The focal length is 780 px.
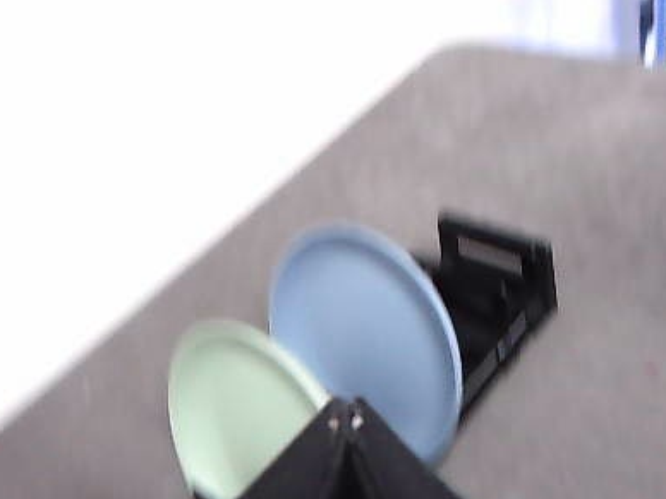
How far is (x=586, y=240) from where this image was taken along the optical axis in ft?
2.587

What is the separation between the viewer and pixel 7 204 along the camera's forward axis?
2.493 feet

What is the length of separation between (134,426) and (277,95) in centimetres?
44.8

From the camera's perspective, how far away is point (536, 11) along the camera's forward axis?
1.387 metres

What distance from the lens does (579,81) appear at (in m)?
1.008

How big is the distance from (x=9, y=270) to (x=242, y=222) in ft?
0.949

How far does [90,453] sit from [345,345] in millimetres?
289

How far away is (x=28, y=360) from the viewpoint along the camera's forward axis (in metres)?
0.821

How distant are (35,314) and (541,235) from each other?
0.532 m

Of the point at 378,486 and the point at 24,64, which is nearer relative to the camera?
the point at 378,486

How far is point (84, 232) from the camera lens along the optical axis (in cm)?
83.2

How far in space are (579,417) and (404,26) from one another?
2.256 ft

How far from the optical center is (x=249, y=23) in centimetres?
92.1

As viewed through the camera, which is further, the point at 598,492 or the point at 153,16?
the point at 153,16

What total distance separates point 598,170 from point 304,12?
407mm

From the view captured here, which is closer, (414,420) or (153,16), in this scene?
(414,420)

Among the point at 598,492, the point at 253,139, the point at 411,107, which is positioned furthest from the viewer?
the point at 411,107

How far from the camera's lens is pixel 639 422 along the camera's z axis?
61.3 cm

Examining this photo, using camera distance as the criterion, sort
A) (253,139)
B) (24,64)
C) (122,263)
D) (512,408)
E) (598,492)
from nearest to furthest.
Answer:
(598,492)
(512,408)
(24,64)
(122,263)
(253,139)

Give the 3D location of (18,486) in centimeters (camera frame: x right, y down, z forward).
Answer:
(-29.7, 22.4, 73.9)

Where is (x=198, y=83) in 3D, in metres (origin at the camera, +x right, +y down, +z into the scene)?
(-0.152, -0.189, 0.891)

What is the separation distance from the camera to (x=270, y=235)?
0.936 metres

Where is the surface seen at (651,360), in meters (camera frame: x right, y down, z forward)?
(0.269, 0.095, 0.655)
